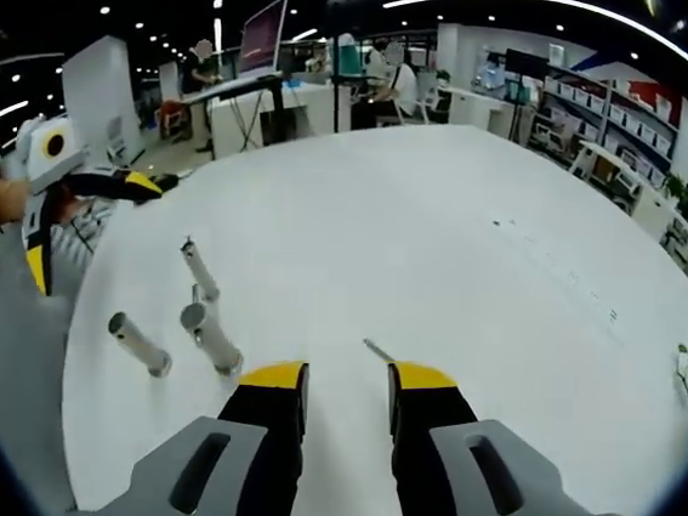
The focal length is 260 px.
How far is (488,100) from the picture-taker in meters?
2.474

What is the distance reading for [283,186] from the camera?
393 mm

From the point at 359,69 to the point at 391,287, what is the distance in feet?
6.054

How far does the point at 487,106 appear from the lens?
252.8cm

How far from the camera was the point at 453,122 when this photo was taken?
111.10 inches

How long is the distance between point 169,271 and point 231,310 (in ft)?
0.365

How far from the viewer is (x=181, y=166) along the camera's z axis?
8.361 feet

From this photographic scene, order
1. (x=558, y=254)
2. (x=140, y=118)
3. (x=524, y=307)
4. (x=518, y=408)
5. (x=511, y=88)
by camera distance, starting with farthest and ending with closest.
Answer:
(x=140, y=118) > (x=511, y=88) > (x=558, y=254) > (x=524, y=307) > (x=518, y=408)

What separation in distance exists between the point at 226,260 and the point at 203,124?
3641 mm

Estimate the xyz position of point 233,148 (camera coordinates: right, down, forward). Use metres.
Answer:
(-0.889, -0.875, 1.796)

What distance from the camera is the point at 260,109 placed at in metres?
1.674

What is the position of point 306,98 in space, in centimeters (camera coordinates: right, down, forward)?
(-29.2, -124.0, 171.5)

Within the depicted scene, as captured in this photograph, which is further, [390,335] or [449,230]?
[449,230]

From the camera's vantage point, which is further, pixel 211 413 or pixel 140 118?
pixel 140 118

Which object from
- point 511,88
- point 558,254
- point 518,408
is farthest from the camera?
point 511,88

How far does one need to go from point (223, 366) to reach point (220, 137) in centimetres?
207.6

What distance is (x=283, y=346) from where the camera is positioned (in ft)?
0.621

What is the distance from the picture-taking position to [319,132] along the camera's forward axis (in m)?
1.922

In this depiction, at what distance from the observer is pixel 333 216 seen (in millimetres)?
324

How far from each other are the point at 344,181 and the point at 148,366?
0.364 m

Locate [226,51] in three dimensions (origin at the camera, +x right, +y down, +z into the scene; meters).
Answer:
(-2.327, -4.064, 3.429)

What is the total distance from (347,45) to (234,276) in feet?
6.112

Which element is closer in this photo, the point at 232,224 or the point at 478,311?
the point at 478,311
